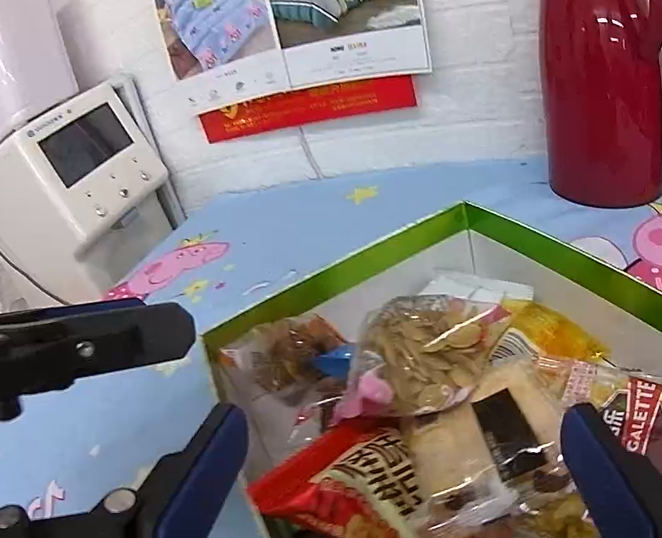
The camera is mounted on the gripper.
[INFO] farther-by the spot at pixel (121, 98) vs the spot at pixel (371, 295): 36.4 cm
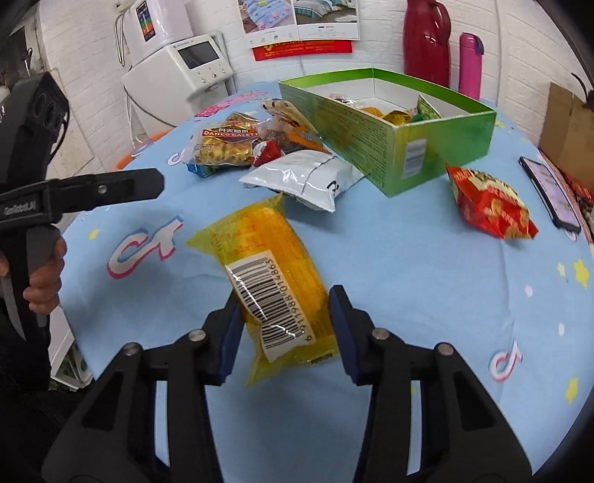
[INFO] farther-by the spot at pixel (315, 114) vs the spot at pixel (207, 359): 17.2 cm
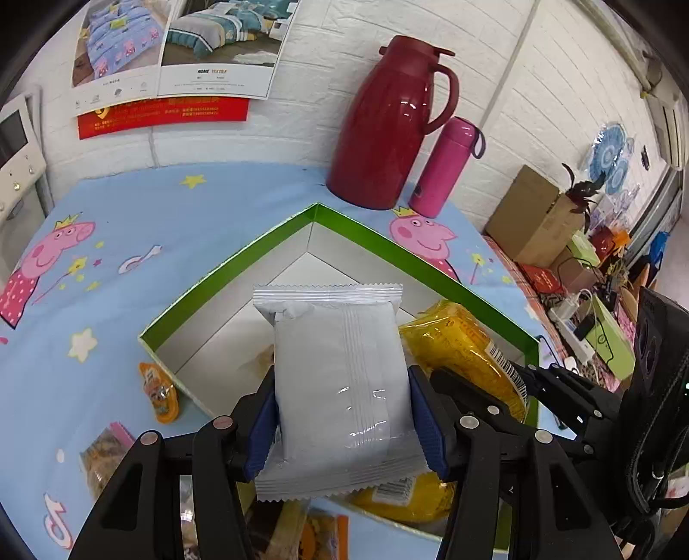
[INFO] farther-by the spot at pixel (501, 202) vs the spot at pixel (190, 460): 56.7 cm
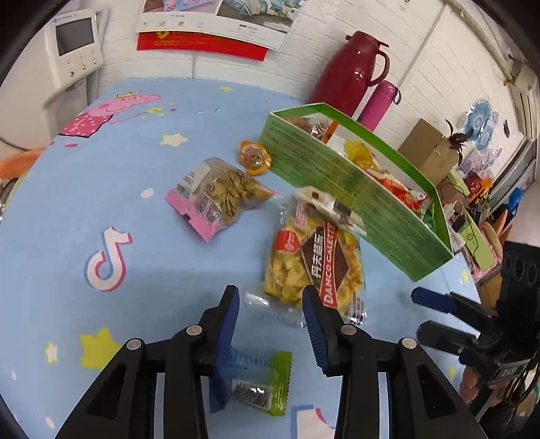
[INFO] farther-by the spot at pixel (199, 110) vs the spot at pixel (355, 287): 14.7 cm
